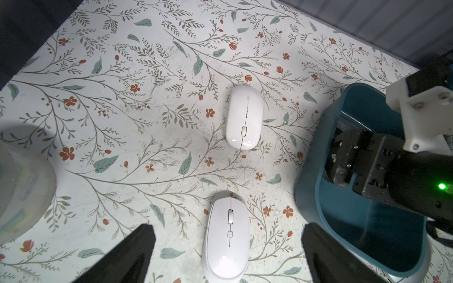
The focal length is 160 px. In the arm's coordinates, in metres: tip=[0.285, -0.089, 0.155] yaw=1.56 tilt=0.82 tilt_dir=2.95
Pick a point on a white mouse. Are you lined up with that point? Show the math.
White mouse: at (227, 240)
Where the gripper would land if lowered vertically: (207, 213)
Gap right in the picture ≈ 0.025 m
Gap up in the picture ≈ -0.030 m
Picture right, in the arm's axes = (cos(yaw), sin(yaw)) = (cos(1.56), sin(1.56)) = (0.011, 1.000)
Picture up, in the arm's axes = (-sin(yaw), cos(yaw)) = (-1.000, 0.011)
Move = gap right × picture right + gap up × picture up = 0.025 × (0.011, 1.000) + (-0.030) × (-1.000, 0.011) = (0.030, 0.025) m
Goal = tip + move = (0.285, -0.089) + (0.030, 0.025) = (0.315, -0.064) m
Length of the move = √(0.030² + 0.025²) = 0.039 m
Lined up (within 0.02 m)? 0.039 ≥ 0.02, so no
